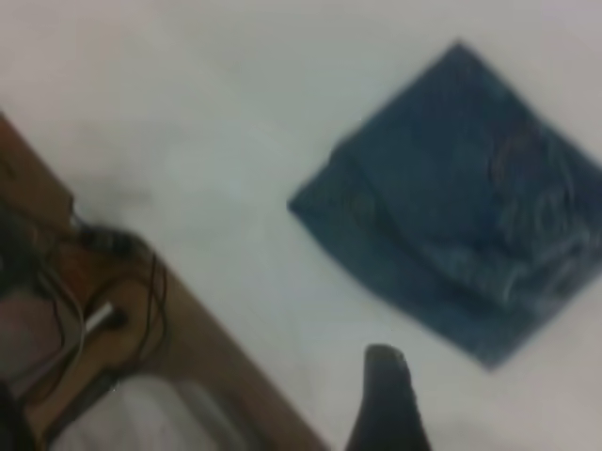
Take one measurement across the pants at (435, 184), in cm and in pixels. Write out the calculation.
Real size ≈ 25.4 cm
Endpoints: (366, 122), (565, 301)
Size in pixels = √((565 − 366)² + (301 − 122)²) = 268 px
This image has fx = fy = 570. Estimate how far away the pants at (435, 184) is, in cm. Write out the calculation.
Distance = focal length × real size / size in pixels = 570 × 25.4 / 268 = 54.0 cm
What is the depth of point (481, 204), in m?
0.54
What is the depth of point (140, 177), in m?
0.62
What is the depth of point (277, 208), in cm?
58.5
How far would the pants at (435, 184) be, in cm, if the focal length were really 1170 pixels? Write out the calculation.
Distance = focal length × real size / size in pixels = 1170 × 25.4 / 268 = 110.9 cm
